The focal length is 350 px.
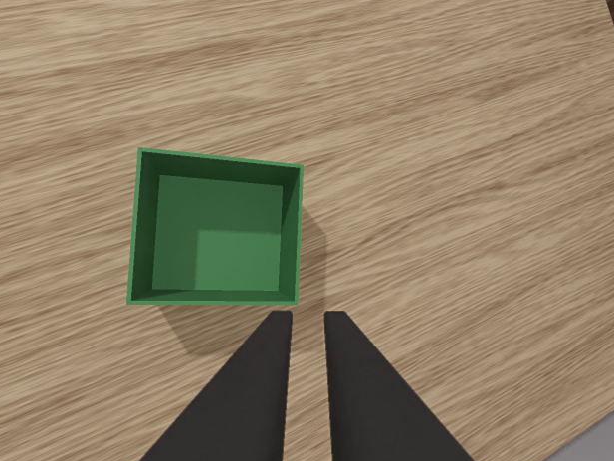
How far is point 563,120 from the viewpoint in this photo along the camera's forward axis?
38.9 cm

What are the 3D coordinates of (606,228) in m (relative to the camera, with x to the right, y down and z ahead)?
(0.346, -0.002, 0.395)

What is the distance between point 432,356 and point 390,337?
0.049 m

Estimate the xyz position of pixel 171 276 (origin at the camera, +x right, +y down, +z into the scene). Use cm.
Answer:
(-10.7, 3.6, 27.5)

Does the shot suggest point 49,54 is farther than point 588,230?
No

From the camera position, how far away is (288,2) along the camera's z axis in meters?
0.317

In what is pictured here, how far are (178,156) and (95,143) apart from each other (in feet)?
0.321

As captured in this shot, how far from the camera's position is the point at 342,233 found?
1.036ft

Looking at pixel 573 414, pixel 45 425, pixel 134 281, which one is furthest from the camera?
pixel 573 414

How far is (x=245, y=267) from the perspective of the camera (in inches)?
11.40

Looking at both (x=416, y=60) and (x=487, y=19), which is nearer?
(x=416, y=60)

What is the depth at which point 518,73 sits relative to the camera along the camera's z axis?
378mm

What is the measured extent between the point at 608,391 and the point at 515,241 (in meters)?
0.205

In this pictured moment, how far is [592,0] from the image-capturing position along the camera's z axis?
412 millimetres

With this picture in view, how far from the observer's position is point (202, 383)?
0.278m

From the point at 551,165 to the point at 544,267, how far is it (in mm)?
113

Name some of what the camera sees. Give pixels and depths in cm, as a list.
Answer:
- bin [214, 230]: 28.5 cm

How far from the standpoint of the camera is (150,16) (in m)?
0.286
